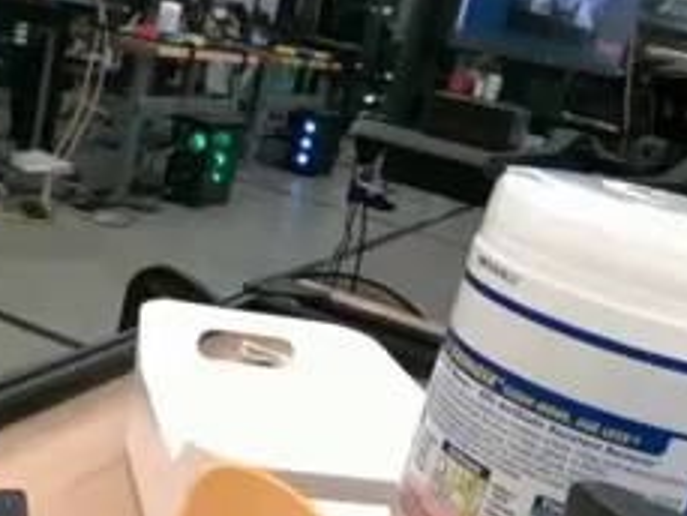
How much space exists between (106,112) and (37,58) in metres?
0.346

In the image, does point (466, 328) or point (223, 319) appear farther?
point (223, 319)

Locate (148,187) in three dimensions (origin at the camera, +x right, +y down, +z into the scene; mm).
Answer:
(-838, -300, 4113)

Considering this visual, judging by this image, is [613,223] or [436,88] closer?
[613,223]

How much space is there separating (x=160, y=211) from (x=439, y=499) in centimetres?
381.9

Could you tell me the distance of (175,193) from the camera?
4.139m

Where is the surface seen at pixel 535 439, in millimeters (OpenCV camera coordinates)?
(52, 50, 274)

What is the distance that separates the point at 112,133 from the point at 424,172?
319.8 centimetres

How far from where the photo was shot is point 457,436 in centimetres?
29.0

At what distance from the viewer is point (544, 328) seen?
10.63 inches

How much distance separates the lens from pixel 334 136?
4721 millimetres

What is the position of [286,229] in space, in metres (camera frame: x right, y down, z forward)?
(-0.255, -0.117, 4.178)

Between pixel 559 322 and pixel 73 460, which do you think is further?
pixel 73 460

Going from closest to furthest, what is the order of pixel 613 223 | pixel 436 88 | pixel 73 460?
1. pixel 613 223
2. pixel 73 460
3. pixel 436 88

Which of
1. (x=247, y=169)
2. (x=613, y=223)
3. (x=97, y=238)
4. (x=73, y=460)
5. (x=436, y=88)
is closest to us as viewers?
(x=613, y=223)

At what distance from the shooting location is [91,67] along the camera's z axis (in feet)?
12.219

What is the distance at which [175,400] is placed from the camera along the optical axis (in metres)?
0.420

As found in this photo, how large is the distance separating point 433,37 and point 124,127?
309.4cm

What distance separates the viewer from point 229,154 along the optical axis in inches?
162.48

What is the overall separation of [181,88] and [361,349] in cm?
359.4

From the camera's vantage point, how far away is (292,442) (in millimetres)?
404

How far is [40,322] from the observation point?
2.642 meters

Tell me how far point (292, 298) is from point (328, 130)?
3.901 m
